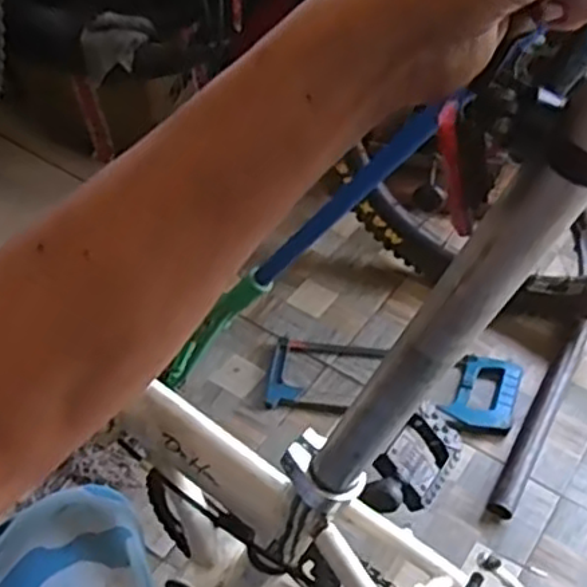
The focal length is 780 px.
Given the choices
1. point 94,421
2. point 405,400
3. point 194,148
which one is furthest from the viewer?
point 405,400

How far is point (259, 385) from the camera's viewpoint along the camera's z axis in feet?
3.83

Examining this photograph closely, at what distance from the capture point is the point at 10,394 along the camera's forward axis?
0.999ft

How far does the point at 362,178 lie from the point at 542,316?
487mm

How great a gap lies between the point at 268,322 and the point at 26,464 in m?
0.95

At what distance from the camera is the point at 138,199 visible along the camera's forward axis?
0.970 ft

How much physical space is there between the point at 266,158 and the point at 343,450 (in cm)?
25.1

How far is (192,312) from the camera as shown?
1.054ft

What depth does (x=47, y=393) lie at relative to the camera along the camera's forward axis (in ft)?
1.01

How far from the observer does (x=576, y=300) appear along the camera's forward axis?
3.975 feet

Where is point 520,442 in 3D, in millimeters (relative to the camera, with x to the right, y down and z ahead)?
(328, 218, 1106)

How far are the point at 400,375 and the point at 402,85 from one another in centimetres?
18.9

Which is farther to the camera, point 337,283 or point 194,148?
point 337,283

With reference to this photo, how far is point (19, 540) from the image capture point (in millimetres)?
613

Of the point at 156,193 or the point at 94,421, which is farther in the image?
the point at 94,421

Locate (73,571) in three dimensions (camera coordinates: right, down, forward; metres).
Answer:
(-0.165, 0.211, 0.583)

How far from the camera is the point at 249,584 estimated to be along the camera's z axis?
0.66 meters

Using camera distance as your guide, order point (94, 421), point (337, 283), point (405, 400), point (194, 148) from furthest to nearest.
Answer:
point (337, 283), point (405, 400), point (94, 421), point (194, 148)

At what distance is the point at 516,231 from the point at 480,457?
82.2cm

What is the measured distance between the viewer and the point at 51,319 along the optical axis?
0.30m

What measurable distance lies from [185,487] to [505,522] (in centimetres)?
57.0

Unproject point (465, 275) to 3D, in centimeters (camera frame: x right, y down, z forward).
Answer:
(8.3, -0.8, 37.4)

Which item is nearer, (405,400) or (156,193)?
(156,193)
